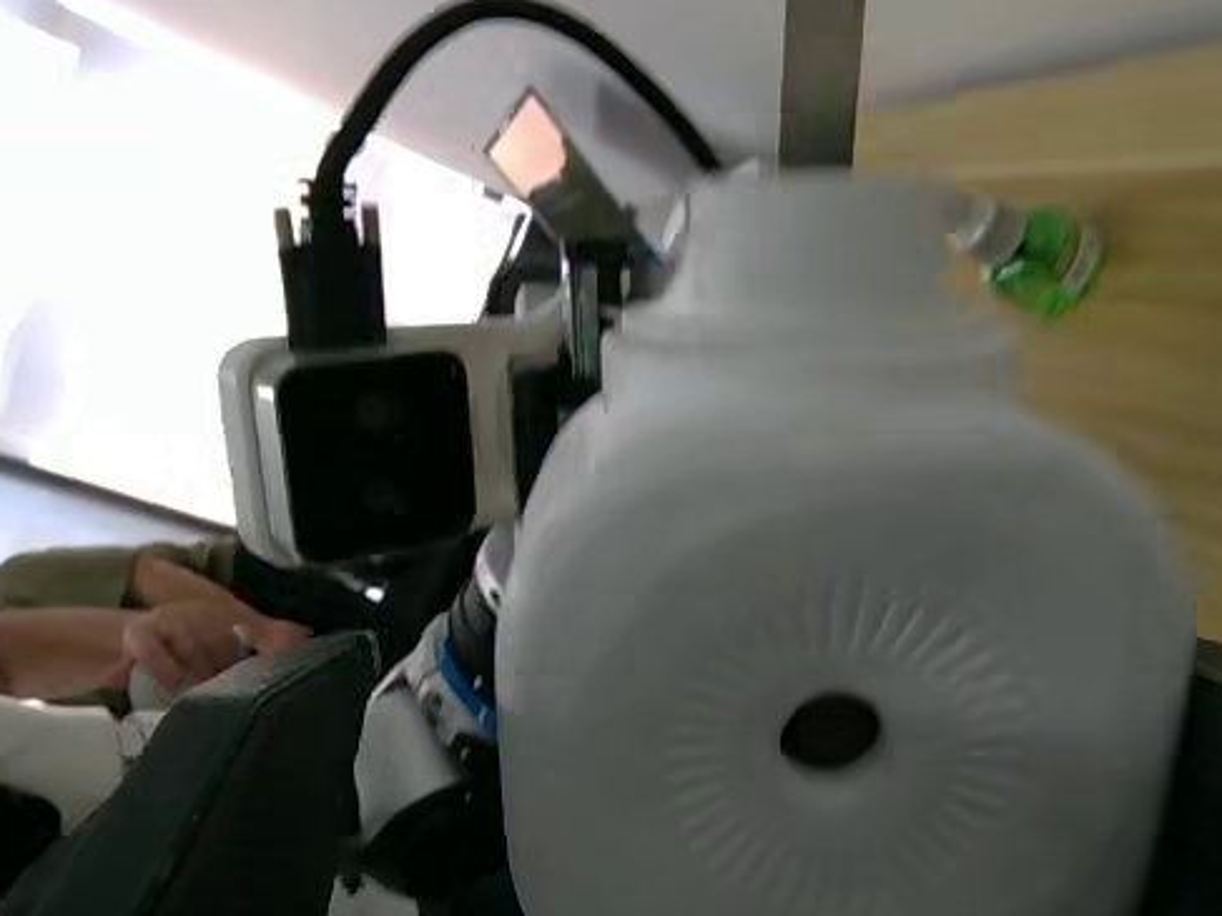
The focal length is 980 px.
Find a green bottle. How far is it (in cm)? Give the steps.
Location: (1040, 254)
Endpoints: (1009, 300), (1039, 209)
Size in pixels = sqrt((1039 - 1009)**2 + (300 - 209)**2) = 96 px
Physical size ~ 4.2 cm
Distance from the camera = focal length * physical size / size in pixels = 980 * 4.2 / 96 = 42.9 cm
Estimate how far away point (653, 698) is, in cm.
8.1
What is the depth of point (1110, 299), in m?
0.405
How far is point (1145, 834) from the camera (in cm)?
8.4
